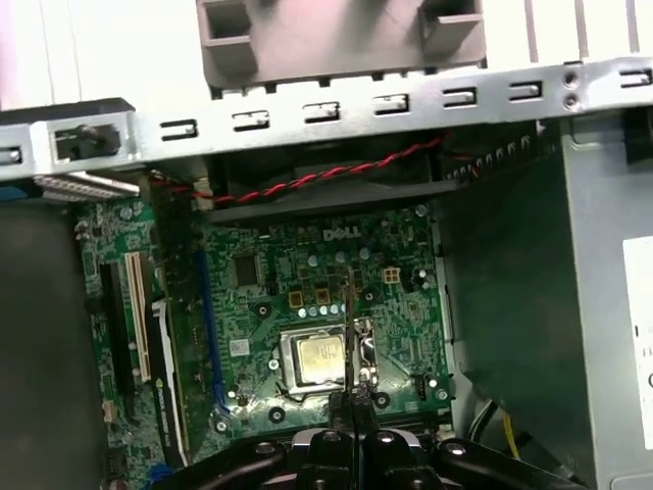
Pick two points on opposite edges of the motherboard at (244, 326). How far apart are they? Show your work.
True size ~ 24.3 cm
Opposite edges: (95, 346), (439, 300)
Apparent size = sqrt((439 - 95)**2 + (346 - 300)**2) = 347 px
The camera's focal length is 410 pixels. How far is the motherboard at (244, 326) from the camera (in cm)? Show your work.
Depth = focal length * true size / apparent size = 410 * 24.3 / 347 = 28.7 cm
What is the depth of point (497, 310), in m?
0.22
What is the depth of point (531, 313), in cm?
18.2
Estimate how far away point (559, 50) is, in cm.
30.1
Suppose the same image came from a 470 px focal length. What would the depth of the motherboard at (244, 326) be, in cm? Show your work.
Depth = focal length * true size / apparent size = 470 * 24.3 / 347 = 32.9 cm
